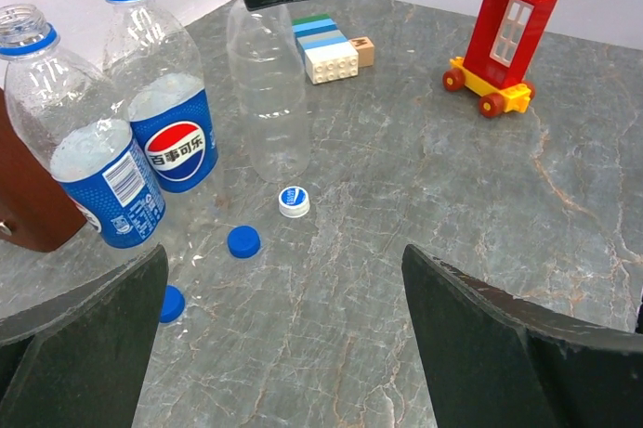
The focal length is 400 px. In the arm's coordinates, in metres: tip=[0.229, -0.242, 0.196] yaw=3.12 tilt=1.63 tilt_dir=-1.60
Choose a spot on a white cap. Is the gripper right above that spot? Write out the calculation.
White cap: at (294, 196)
Going straight down, the gripper lands at: (315, 408)
Offset right in the picture ≈ -0.011 m
Offset up in the picture ≈ 0.190 m
Picture right, in the arm's axes = (cos(yaw), sin(yaw)) = (cos(3.12), sin(3.12)) = (-1.000, 0.022)
Picture up, in the arm's axes = (-sin(yaw), cos(yaw)) = (-0.022, -1.000)
Move = offset right × picture right + offset up × picture up = -0.011 × (-1.000, 0.022) + 0.190 × (-0.022, -1.000) = (0.007, -0.190) m
Target = tip + move = (0.229, -0.242) + (0.007, -0.190) = (0.236, -0.432) m
Length of the move = √(0.007² + (-0.190)²) = 0.190 m
Lined up (within 0.02 m)? 0.190 ≥ 0.02, so no
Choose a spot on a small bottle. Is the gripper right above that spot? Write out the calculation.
Small bottle: at (63, 102)
Going straight down, the gripper lands at: (315, 408)
Offset right in the picture ≈ -0.126 m
Offset up in the picture ≈ 0.110 m
Picture right, in the arm's axes = (cos(yaw), sin(yaw)) = (cos(3.12), sin(3.12)) = (-1.000, 0.022)
Picture up, in the arm's axes = (-sin(yaw), cos(yaw)) = (-0.022, -1.000)
Move = offset right × picture right + offset up × picture up = -0.126 × (-1.000, 0.022) + 0.110 × (-0.022, -1.000) = (0.124, -0.113) m
Target = tip + move = (0.229, -0.242) + (0.124, -0.113) = (0.353, -0.355) m
Length of the move = √(0.124² + (-0.113)²) = 0.168 m
Lined up (within 0.02 m)? 0.168 ≥ 0.02, so no
